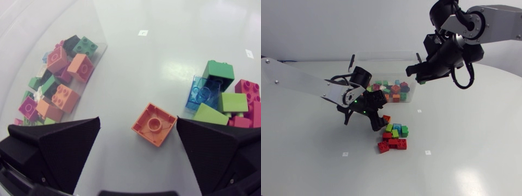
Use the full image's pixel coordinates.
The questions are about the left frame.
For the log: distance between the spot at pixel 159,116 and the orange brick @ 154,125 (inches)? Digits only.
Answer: 0.4
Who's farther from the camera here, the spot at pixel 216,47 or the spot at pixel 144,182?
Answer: spot at pixel 216,47
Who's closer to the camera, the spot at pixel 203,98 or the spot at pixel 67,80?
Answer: spot at pixel 203,98
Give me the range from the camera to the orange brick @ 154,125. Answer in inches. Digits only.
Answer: 4.4
